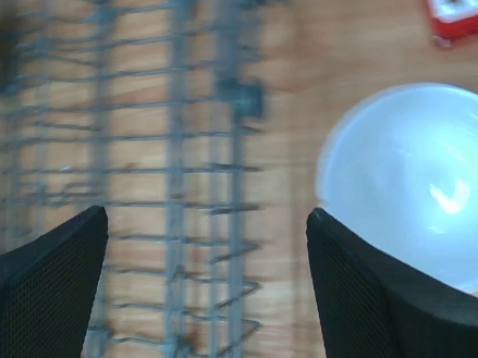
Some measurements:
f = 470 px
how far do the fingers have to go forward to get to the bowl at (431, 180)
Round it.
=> approx. 9 cm
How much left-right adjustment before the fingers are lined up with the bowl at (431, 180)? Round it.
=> right 13 cm
